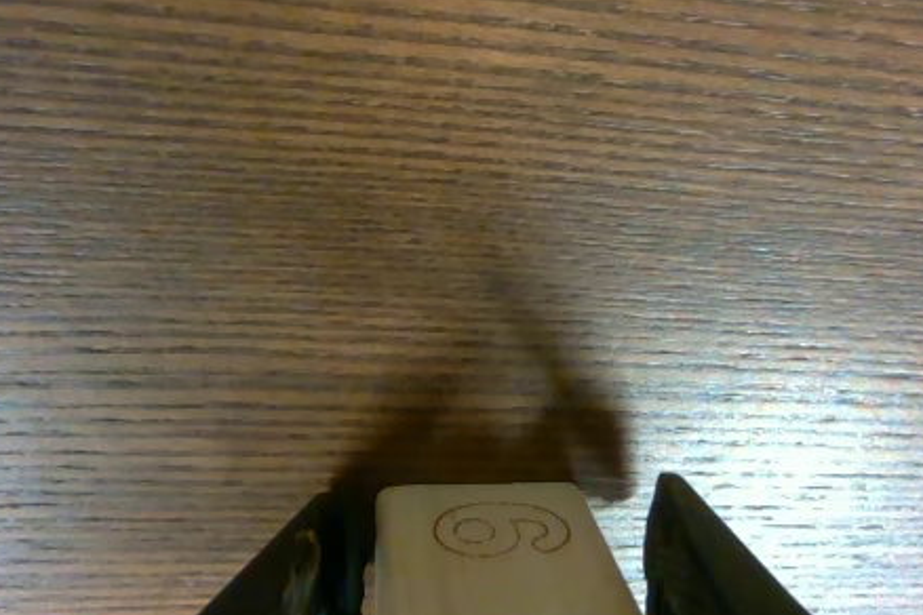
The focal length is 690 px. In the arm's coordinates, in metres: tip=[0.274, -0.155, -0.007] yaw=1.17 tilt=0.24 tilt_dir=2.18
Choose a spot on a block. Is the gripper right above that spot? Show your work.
Block: at (500, 580)
Going straight down, the gripper lands at: (472, 527)
Gap right in the image ≈ 0.002 m
Gap up in the image ≈ 0.004 m
Image right, in the arm's axes = (cos(yaw), sin(yaw)) = (cos(1.17), sin(1.17)) = (0.390, 0.921)
Image up, in the arm's axes = (-sin(yaw), cos(yaw)) = (-0.921, 0.390)
Move = gap right × image right + gap up × image up = 0.002 × (0.390, 0.921) + 0.004 × (-0.921, 0.390) = (-0.003, 0.003) m
New position = tip + move = (0.274, -0.155) + (-0.003, 0.003) = (0.271, -0.152) m
Distance to move = √((-0.003)² + 0.003²) = 0.004 m
Lined up (within 0.02 m)? 0.004 < 0.02, so yes
